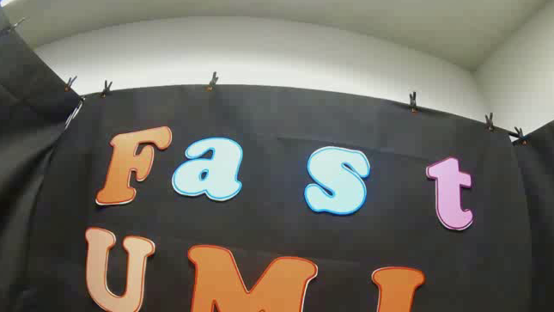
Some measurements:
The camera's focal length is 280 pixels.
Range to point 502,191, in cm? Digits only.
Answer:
82.1
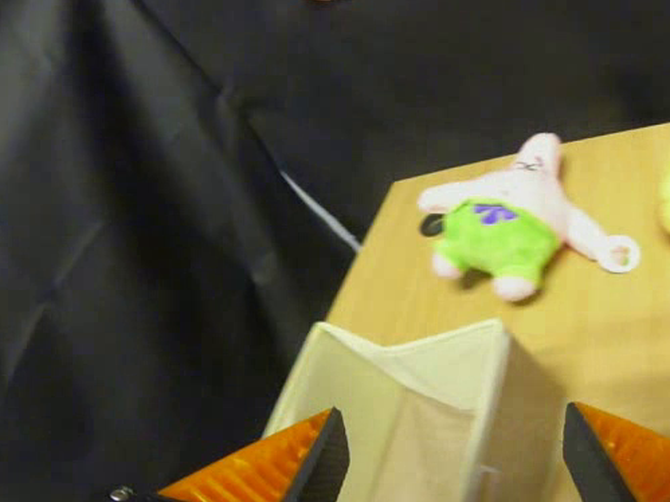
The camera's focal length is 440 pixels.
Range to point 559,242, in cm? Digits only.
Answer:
43.5
